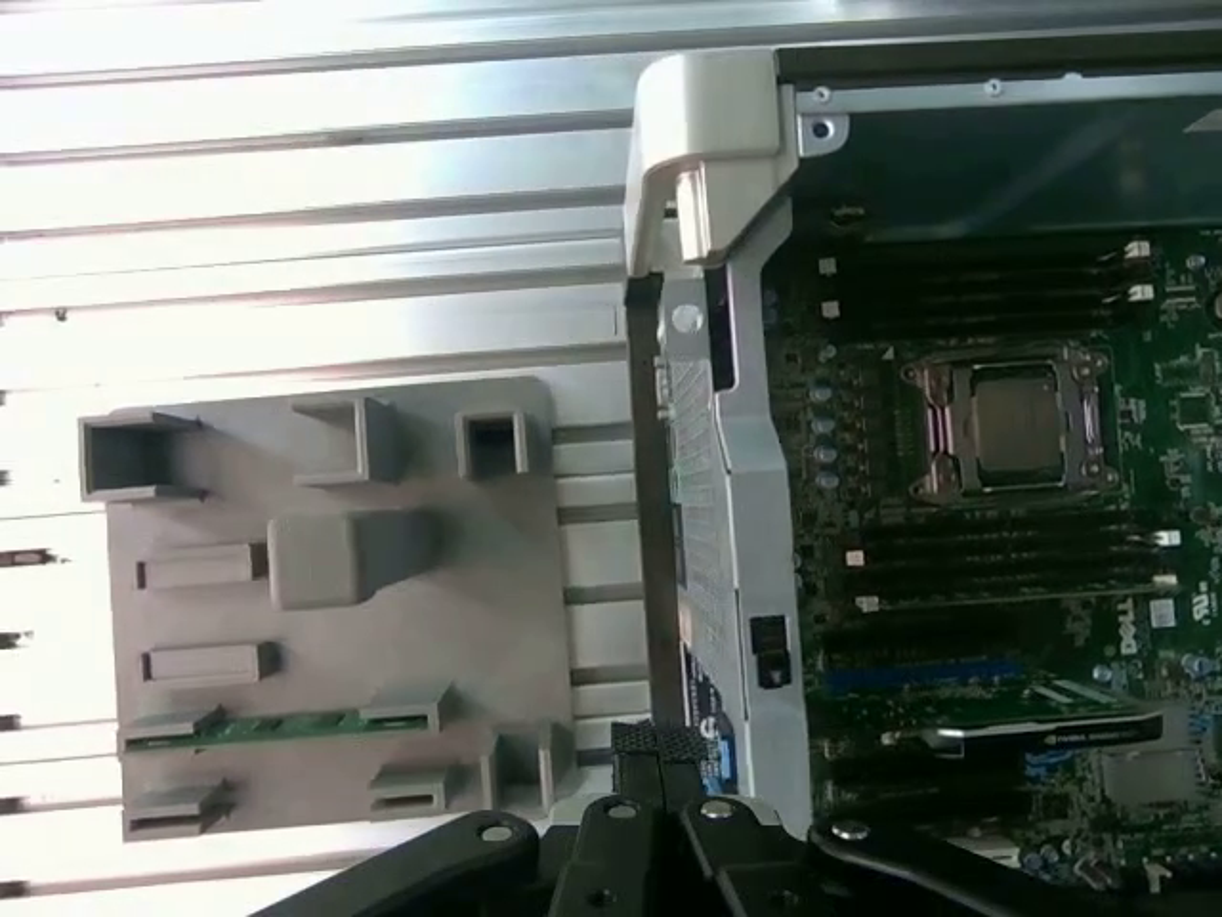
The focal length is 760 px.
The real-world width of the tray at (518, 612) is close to 21.7 centimetres.
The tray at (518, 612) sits 36.5 centimetres from the camera.
